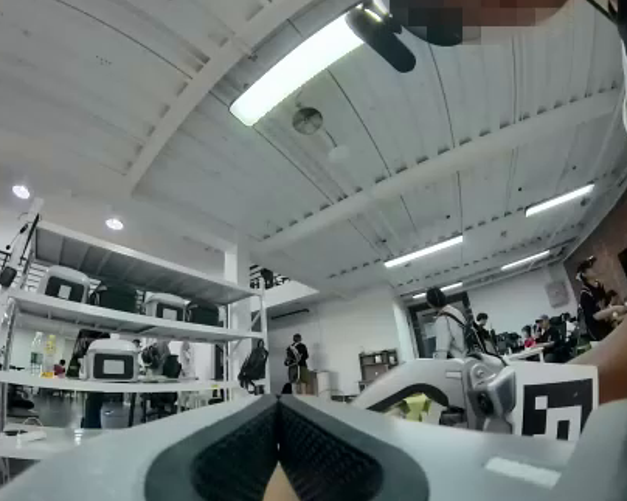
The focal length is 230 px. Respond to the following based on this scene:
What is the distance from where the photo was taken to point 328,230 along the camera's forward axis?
3.328m

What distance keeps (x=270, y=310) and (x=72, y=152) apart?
4.912 meters

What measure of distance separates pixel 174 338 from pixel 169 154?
1762 mm

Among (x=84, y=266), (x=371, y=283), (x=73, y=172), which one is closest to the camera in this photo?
(x=84, y=266)

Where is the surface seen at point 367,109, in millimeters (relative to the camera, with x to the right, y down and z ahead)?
(473, -1195, 1882)

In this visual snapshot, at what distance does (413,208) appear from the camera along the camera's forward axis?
3123mm

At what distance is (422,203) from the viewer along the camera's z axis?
10.020ft

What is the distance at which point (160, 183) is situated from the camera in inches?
84.17

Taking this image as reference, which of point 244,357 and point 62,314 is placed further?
point 244,357

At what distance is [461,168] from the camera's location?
2324 mm

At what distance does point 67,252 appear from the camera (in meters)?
1.119

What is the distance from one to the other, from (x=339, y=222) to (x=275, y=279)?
2.802 metres

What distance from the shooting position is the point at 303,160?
2.275m

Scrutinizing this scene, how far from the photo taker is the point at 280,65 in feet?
3.815

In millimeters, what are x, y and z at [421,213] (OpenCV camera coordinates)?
(1511, -537, 3238)

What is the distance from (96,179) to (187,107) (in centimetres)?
128.9

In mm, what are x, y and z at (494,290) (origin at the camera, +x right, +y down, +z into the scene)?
(4961, 950, 5689)

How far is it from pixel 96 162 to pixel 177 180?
33.45 inches

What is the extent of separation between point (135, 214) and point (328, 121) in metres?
2.153

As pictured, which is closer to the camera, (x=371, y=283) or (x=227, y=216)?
(x=227, y=216)

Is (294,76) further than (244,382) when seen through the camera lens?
No

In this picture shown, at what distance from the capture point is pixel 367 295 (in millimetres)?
5412

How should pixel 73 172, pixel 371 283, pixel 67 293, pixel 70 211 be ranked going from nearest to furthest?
pixel 67 293
pixel 73 172
pixel 70 211
pixel 371 283
